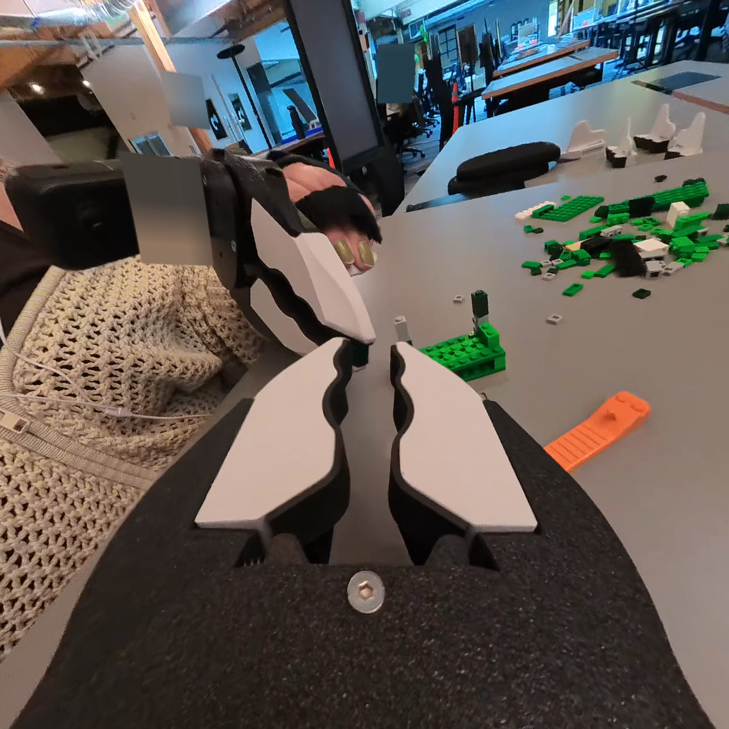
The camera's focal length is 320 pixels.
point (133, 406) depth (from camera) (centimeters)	25.4
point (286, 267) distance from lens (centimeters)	15.4
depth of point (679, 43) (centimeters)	426.6
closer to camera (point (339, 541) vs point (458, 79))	point (339, 541)
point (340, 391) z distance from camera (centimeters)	10.2
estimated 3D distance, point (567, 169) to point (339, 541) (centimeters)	72.4
